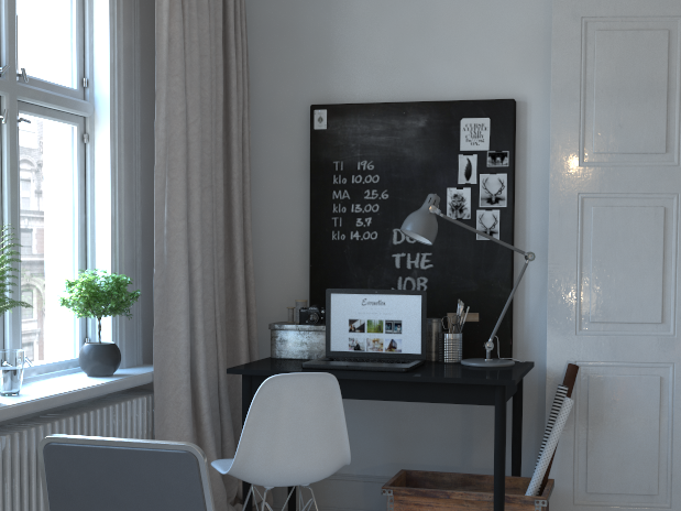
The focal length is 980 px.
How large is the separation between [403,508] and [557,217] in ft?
4.53

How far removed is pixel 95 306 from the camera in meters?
3.68

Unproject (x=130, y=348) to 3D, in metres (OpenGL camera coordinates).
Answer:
(-0.86, -0.38, -4.04)

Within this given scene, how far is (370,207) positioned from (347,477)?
1273mm

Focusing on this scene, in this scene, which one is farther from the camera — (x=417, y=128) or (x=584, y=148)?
(x=417, y=128)

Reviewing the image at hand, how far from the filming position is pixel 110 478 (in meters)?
2.26

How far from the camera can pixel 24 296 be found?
3618 millimetres

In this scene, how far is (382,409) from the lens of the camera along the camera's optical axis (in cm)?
454

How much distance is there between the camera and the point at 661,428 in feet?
13.3

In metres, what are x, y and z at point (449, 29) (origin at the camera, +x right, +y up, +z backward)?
(0.49, 1.02, -4.44)

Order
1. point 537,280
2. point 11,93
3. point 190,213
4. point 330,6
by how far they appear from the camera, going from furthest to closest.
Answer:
1. point 330,6
2. point 537,280
3. point 190,213
4. point 11,93

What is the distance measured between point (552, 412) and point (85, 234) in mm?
2027

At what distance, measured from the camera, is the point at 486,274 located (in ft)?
14.2

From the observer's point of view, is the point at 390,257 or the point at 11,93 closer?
the point at 11,93

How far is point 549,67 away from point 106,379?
2.30 metres

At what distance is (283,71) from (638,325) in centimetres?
202

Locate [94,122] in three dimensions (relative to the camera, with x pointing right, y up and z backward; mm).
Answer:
(-971, 521, -3963)

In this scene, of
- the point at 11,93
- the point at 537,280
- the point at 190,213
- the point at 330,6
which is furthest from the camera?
the point at 330,6

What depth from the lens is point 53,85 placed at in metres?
3.76

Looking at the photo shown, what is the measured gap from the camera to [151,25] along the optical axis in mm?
4263

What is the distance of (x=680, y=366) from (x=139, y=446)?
2635 mm

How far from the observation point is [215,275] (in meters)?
4.24

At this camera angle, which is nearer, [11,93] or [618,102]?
[11,93]
